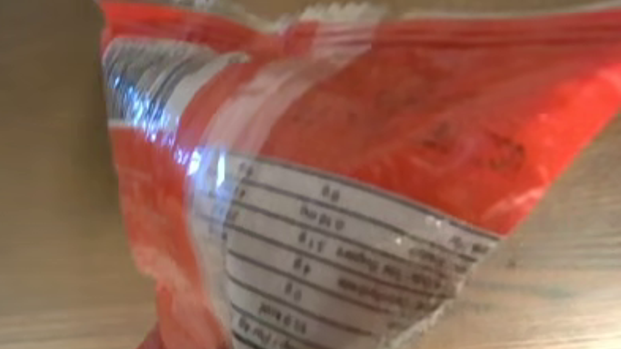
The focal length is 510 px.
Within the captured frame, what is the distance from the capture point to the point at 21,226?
0.29m

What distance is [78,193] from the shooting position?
0.28 meters

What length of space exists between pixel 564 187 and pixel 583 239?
2.5 cm

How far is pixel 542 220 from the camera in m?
0.24

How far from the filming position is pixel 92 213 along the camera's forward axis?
0.28 metres

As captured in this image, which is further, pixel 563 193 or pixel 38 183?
pixel 38 183

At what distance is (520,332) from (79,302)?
23.5 centimetres

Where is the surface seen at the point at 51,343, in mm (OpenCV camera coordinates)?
(-156, 102, 291)

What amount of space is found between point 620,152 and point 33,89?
29.4 cm

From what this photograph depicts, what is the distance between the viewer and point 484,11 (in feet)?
0.77

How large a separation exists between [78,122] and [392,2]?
17.6 centimetres

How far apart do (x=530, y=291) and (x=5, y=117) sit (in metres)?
0.29

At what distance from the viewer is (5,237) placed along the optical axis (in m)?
0.29

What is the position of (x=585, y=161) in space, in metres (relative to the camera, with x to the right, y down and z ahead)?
(0.118, -0.005, 0.231)

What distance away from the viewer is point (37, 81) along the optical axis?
0.909 feet

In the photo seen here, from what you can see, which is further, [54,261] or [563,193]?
[54,261]

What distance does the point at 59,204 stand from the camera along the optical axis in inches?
11.07

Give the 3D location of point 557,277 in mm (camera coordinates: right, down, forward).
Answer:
(110, 46, 238)

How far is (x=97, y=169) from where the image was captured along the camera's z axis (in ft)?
0.90

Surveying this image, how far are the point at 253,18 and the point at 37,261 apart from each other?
0.19m

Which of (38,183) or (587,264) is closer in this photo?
(587,264)
